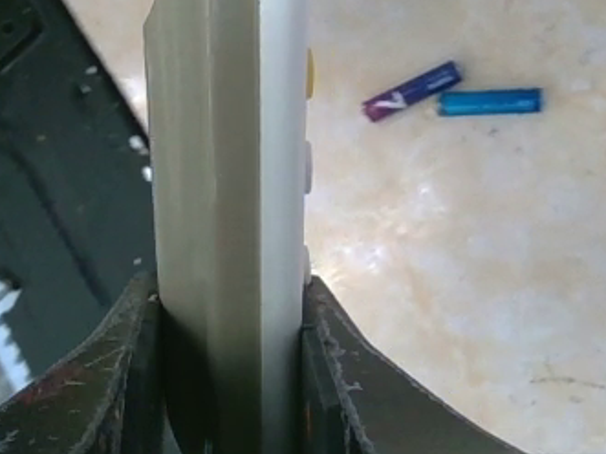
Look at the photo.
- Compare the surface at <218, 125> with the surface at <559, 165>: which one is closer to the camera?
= surface at <218, 125>
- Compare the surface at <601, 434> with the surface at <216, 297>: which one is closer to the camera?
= surface at <216, 297>
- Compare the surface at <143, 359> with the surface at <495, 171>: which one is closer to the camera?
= surface at <143, 359>
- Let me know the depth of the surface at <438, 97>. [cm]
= 33.6
